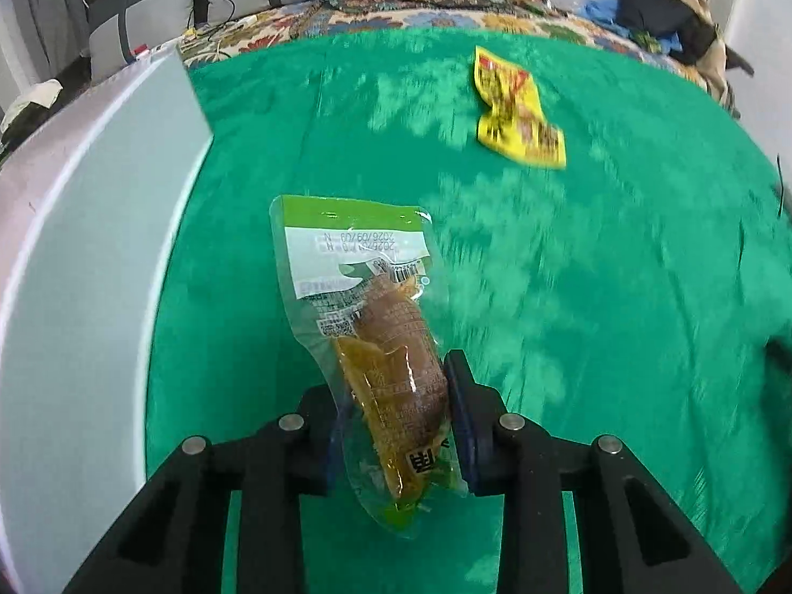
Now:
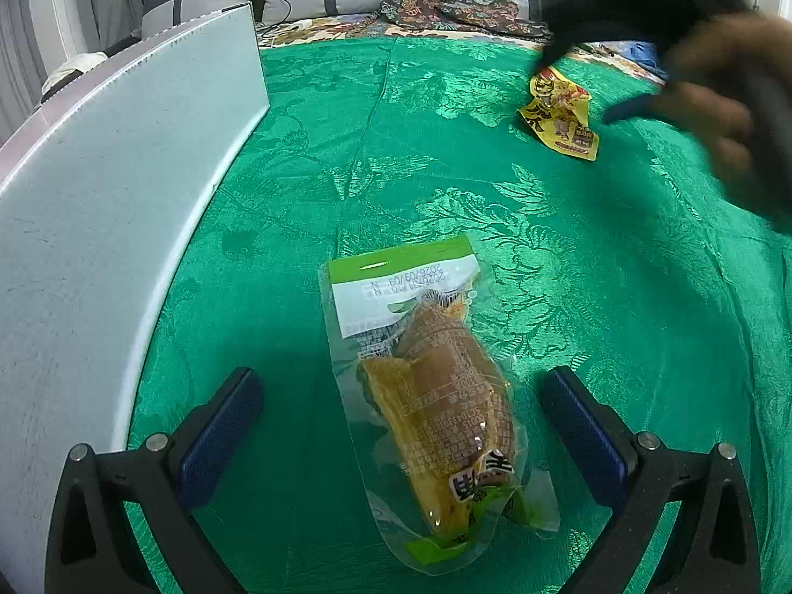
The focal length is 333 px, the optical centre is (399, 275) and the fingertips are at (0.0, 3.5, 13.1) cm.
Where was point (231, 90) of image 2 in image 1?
[173, 139]
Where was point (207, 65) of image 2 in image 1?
[145, 126]
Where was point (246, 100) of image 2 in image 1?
[188, 143]
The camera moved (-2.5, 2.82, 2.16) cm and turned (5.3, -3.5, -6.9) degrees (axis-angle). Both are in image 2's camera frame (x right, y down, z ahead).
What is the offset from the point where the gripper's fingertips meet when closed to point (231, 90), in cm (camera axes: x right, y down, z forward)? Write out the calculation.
In image 1: (173, 139)
Lens distortion: large, but it has little effect on this depth
Without the rotation = (173, 139) rotated by (-5.3, 3.5, 6.9) degrees = (223, 155)
Disparity in y = 155 - 90 = 65 px
Pixels from centre = 155 - 275 = -120 px
Depth = (focal length * move down - pixels from centre * move ahead) / disparity = (333 * 2.82 - (-120) * 2.16) / 65 = (939.06 - (-259.2)) / 65 = 1198.26 / 65 = 18.4 cm
Right of the camera ≈ -11.7 cm
Down from the camera ≈ -12.8 cm
Offset = (right, down, depth) - fingertips = (-11.7, -12.8, 18.4) - (0.0, 3.5, 13.1) = (-11.7, -16.3, 5.3) cm
Would closing now pinch that exact spot? no
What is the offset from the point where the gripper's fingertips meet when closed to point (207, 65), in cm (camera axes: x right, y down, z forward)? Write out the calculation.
In image 1: (145, 126)
Lens distortion: too large to triangulate
Estimated depth ≈ 14.2 cm
Right of the camera ≈ -11.3 cm
Down from the camera ≈ -12.4 cm
Offset = (right, down, depth) - fingertips = (-11.3, -12.4, 14.2) - (0.0, 3.5, 13.1) = (-11.3, -15.9, 1.1) cm
Would closing now pinch that exact spot? no
